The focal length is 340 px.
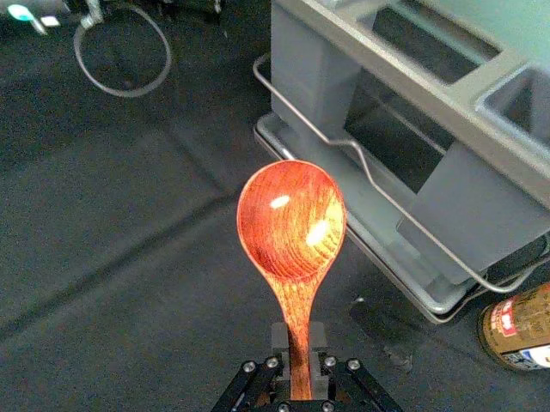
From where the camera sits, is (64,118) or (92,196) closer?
(92,196)

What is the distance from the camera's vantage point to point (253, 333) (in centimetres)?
25.1

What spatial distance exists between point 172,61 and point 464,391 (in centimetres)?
42.8

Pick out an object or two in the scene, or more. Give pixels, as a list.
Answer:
- spoon (292, 219)

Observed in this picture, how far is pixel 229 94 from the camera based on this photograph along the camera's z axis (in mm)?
374

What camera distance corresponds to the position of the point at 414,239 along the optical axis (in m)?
0.238

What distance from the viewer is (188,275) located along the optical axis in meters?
0.272

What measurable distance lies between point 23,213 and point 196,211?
0.151 metres

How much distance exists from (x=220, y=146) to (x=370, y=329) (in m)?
0.215

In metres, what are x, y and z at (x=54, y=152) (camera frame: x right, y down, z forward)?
(-0.215, -0.053, 0.329)

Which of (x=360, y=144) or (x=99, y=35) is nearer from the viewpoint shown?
(x=360, y=144)

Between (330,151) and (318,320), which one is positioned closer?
(318,320)

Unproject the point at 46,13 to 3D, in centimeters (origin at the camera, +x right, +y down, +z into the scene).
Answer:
(-19.5, -16.6, 28.7)

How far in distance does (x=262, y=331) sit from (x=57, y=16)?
0.323 m

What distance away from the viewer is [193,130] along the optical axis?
0.348 metres

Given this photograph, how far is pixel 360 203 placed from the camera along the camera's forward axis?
300 millimetres

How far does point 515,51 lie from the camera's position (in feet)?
0.548

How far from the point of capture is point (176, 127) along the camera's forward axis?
1.142 ft
